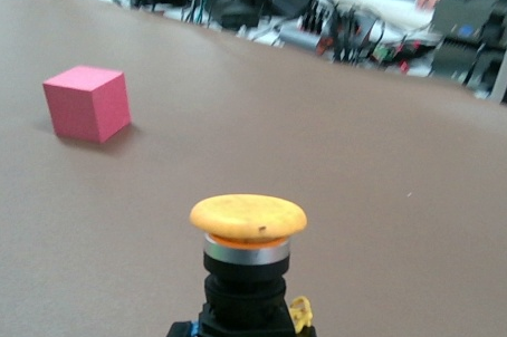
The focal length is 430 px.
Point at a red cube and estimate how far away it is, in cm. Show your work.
Pixel: (86, 97)
Edges: (49, 110), (126, 99)
Apparent size = sqrt((126 - 49)**2 + (110 - 99)**2) = 78 px
True size ~ 7.9 cm
Distance from the camera = focal length * true size / apparent size = 430 * 7.9 / 78 = 43.6 cm
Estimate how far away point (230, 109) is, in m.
0.54
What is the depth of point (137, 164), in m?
0.43
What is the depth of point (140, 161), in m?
0.43
